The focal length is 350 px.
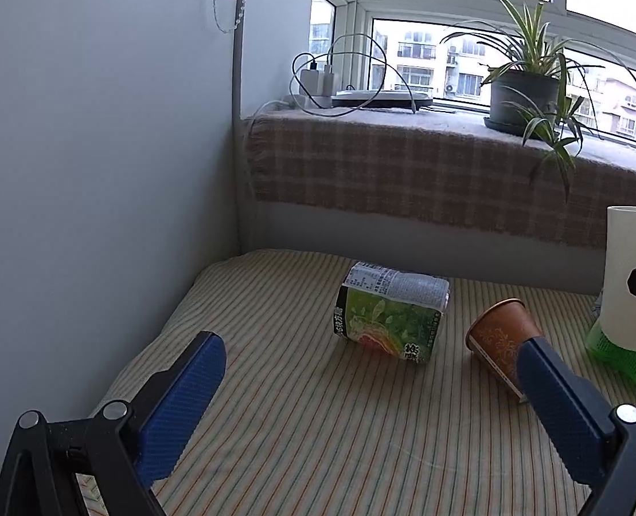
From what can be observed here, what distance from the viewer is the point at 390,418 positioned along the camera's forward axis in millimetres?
270

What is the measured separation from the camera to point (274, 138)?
0.512 meters

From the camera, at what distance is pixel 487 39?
0.500 m

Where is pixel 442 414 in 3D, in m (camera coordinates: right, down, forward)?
(0.103, 0.137, 0.270)

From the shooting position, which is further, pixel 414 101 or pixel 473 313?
pixel 414 101

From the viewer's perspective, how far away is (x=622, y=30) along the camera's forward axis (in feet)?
2.267

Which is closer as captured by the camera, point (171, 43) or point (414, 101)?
point (171, 43)

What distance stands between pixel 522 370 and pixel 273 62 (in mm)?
635

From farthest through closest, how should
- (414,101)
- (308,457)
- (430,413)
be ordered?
(414,101)
(430,413)
(308,457)

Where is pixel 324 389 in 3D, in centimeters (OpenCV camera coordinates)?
(0.4, 11.7, 30.0)

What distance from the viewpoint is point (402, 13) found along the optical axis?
957 mm

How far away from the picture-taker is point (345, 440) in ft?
0.827

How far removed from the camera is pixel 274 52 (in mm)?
565

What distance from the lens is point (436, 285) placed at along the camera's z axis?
0.994ft

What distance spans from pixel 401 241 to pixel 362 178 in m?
0.111

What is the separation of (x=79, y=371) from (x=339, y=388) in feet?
0.898

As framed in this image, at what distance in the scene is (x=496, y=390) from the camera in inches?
11.21

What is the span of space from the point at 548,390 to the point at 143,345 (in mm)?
439

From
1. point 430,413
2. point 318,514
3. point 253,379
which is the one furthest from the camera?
point 253,379

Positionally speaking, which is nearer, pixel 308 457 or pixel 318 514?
pixel 318 514

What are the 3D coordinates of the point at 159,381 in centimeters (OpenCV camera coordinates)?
(-4.3, 3.3, 8.5)

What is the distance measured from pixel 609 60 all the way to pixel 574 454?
1414 millimetres

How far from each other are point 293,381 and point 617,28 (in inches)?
57.13
